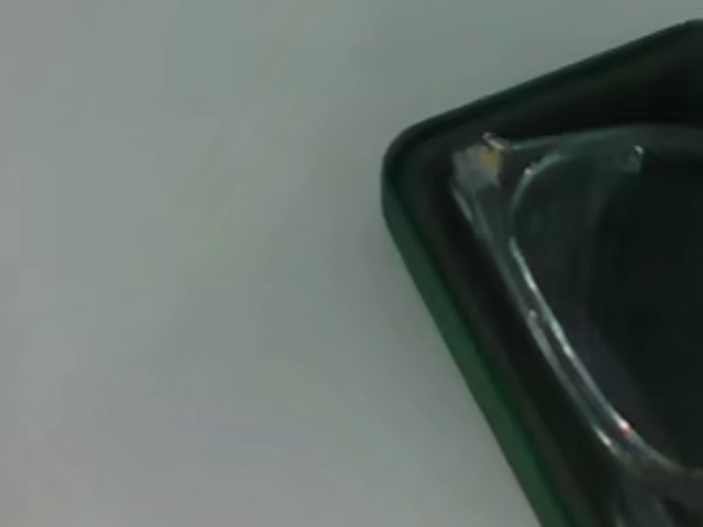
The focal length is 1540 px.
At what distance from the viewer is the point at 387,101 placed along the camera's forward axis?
27.0 centimetres

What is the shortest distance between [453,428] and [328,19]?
0.08 meters

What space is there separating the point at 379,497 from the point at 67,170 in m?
0.08

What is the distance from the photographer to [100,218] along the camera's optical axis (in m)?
0.26

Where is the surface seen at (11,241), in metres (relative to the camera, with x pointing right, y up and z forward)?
(-0.054, 0.004, 0.257)

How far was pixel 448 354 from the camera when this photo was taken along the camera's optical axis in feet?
0.81

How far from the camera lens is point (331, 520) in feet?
0.77

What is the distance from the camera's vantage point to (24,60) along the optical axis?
0.898 feet

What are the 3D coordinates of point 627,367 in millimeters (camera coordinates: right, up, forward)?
(41, -15, 226)

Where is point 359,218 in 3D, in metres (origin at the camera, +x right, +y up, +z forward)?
(0.001, 0.007, 0.259)

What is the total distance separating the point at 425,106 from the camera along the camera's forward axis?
270mm

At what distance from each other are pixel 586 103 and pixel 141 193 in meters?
0.07

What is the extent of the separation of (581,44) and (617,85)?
28 millimetres

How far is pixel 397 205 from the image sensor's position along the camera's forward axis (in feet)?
0.79

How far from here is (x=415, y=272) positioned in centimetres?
24.4

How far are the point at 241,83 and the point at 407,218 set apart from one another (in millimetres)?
49

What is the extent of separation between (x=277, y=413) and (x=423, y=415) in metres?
0.02

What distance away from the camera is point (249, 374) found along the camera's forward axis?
0.25 metres
